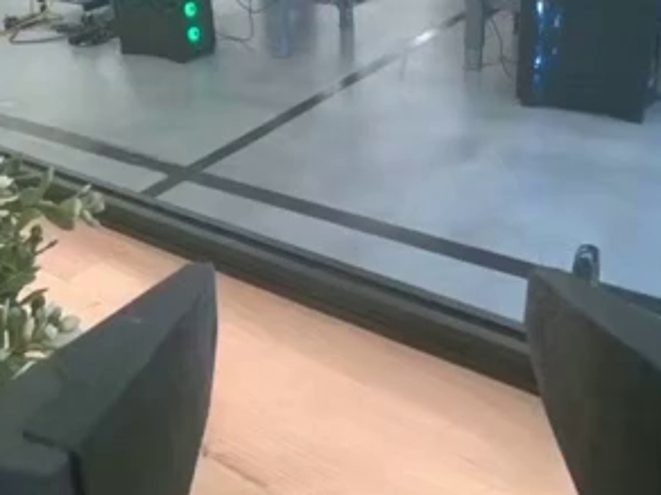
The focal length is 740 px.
Give the depth of pixel [408, 125] relative to the camera. Round it. Reply in plain English.
=> Looking through the camera, pixel [408, 125] is about 9 feet away.
Depth of pixel [299, 53] from the viewer? Round it. Reply in plain English.
=> In this image, the depth of pixel [299, 53] is roughly 11 feet.
Given pixel [474, 448] and pixel [558, 405], return the one closer to the camera. Reply in plain English.
=> In the depth comparison of pixel [474, 448] and pixel [558, 405], the closer one is pixel [558, 405].
